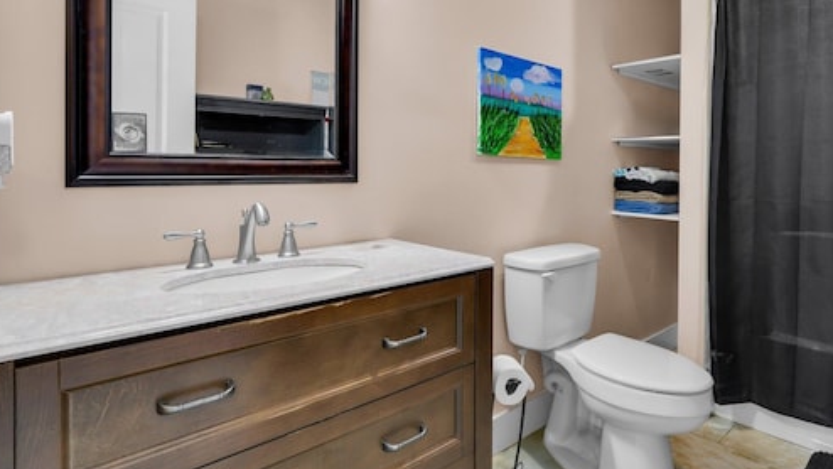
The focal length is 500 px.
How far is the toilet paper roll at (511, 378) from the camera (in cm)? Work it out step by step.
Opposite edges: (509, 355), (509, 406)
Real size ~ 16.6 cm
Size in pixels = 406 - 355 = 51 px
Depth = focal length * real size / size in pixels = 500 * 16.6 / 51 = 162.7 cm
